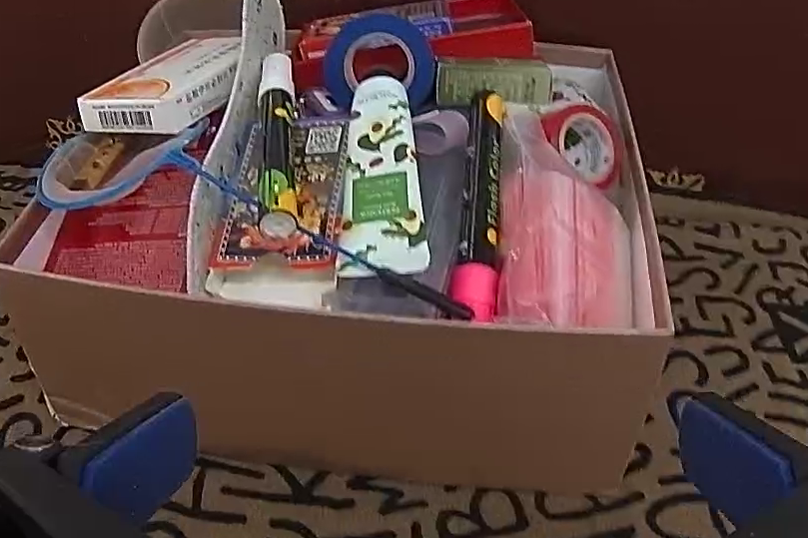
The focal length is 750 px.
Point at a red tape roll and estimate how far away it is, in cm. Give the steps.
Pixel: (589, 141)
Opposite edges: (553, 103), (617, 172)
Apparent size = √((617 − 553)² + (172 − 103)²) = 94 px
True size ≈ 4.9 cm
Distance = focal length × true size / apparent size = 750 × 4.9 / 94 = 39.1 cm
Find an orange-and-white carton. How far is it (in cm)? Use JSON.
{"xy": [160, 98], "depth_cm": 34.1}
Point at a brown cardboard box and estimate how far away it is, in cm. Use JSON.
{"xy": [341, 379], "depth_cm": 30.6}
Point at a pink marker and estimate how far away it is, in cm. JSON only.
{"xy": [484, 213], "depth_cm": 32.7}
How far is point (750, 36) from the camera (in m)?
0.486
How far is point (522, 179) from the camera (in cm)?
33.4
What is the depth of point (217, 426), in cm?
34.0
